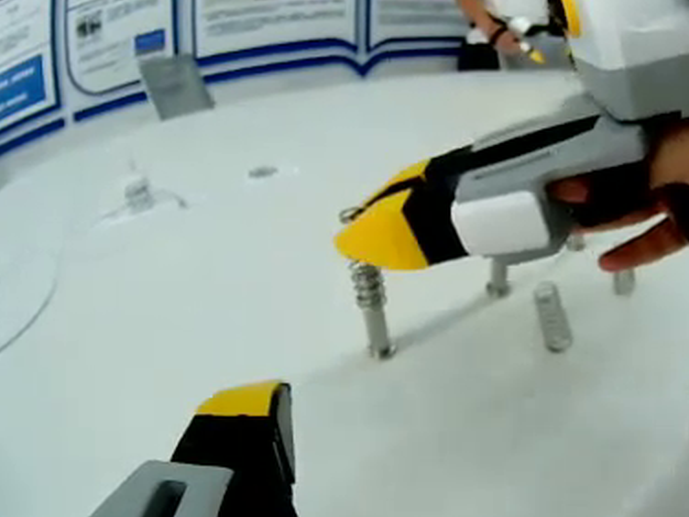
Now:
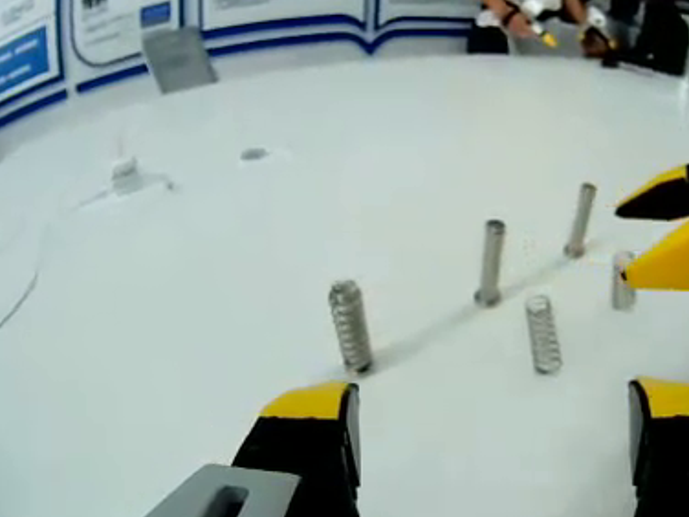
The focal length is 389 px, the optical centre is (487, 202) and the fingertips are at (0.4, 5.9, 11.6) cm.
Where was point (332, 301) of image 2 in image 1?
[355, 284]
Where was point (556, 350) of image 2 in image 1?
[565, 330]
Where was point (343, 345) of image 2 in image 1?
[368, 328]
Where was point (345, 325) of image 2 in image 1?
[368, 308]
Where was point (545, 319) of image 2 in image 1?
[552, 304]
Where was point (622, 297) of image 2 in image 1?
[623, 283]
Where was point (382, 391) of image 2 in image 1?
[399, 375]
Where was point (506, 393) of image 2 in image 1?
[518, 372]
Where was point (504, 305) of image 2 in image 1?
[514, 294]
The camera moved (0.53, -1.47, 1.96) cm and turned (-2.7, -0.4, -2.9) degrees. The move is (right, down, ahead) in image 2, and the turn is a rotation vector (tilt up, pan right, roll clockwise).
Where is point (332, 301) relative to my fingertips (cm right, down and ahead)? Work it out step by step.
In image 1: (355, 284)
Lens distortion: significant, but it mostly cancels in the depth
With the camera's turn undone = (355, 284) rotated by (2.7, 0.4, 2.9) degrees = (356, 258)
Disparity in y = 258 - 301 = -43 px
Pixels from centre = 258 - 202 = 56 px
Depth = (focal length * move down - pixels from centre * move ahead) / disparity = (389 * (-1.47) - 56 * 1.96) / (-43) = (-571.83 - 109.76) / (-43) = -681.59 / (-43) = 15.9 cm
Right of the camera ≈ -6.9 cm
Down from the camera ≈ 4.4 cm
Offset = (right, down, depth) - fingertips = (-6.9, 4.4, 15.9) - (0.4, 5.9, 11.6) = (-7.3, -1.5, 4.3) cm
Between the fingers? no
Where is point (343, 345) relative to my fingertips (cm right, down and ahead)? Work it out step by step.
In image 1: (368, 328)
Lens distortion: too large to triangulate
Depth ≈ 17.3 cm
Right of the camera ≈ -7.1 cm
Down from the camera ≈ 7.0 cm
Offset = (right, down, depth) - fingertips = (-7.1, 7.0, 17.3) - (0.4, 5.9, 11.6) = (-7.5, 1.1, 5.7) cm
Between the fingers? no
